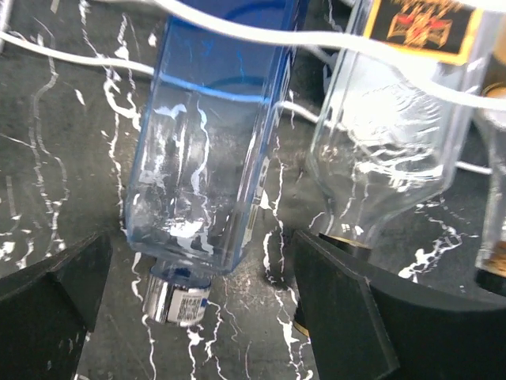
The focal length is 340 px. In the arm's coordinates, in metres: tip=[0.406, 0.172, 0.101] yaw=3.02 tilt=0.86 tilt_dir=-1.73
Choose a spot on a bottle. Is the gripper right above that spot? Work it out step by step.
Bottle: pixel (220, 85)
Where the gripper would land: (200, 234)
Offset right in the picture ≈ 0.010 m
Offset up in the picture ≈ 0.070 m
Picture right, in the arm's axes = (cos(yaw), sin(yaw)) = (cos(3.02), sin(3.02)) = (-0.993, 0.121)
Picture up, in the arm's axes = (-sin(yaw), cos(yaw)) = (-0.121, -0.993)
Move = offset right · picture right + offset up · picture up = 0.010 · (-0.993, 0.121) + 0.070 · (-0.121, -0.993) = (-0.018, -0.068) m
Goal = tip + move = (0.406, 0.172) + (-0.018, -0.068) = (0.388, 0.104) m
Length of the move = √((-0.018)² + (-0.068)²) = 0.070 m
Lined up (within 0.02 m)? 0.070 ≥ 0.02, so no
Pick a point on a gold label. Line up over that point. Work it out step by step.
Gold label: pixel (427, 28)
Where the gripper would land: (200, 234)
Offset right in the picture ≈ 0.103 m
Offset up in the picture ≈ 0.093 m
Picture right, in the arm's axes = (cos(yaw), sin(yaw)) = (cos(3.02), sin(3.02)) = (-0.993, 0.121)
Picture up, in the arm's axes = (-sin(yaw), cos(yaw)) = (-0.121, -0.993)
Move = offset right · picture right + offset up · picture up = 0.103 · (-0.993, 0.121) + 0.093 · (-0.121, -0.993) = (-0.114, -0.080) m
Goal = tip + move = (0.406, 0.172) + (-0.114, -0.080) = (0.292, 0.092) m
Length of the move = √((-0.114)² + (-0.080)²) = 0.139 m
Lined up before the move (within 0.02 m)? 0.139 ≥ 0.02, so no
